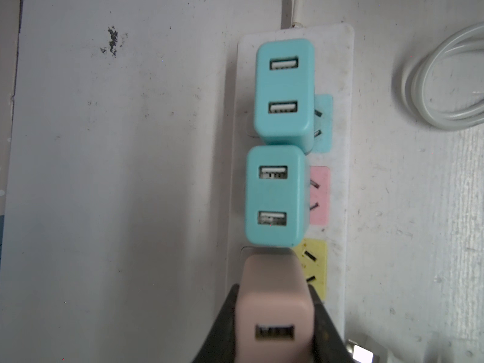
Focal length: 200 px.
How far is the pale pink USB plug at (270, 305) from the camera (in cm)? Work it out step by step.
Real size ≈ 2.5 cm
Edge pixels: (235, 305), (313, 305)
Size in the image = 313 - 235 = 78 px
Distance = focal length · real size / size in the image = 200 · 2.5 / 78 = 6.4 cm
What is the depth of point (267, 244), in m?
0.086
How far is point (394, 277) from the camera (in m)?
0.142
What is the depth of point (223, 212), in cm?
17.3
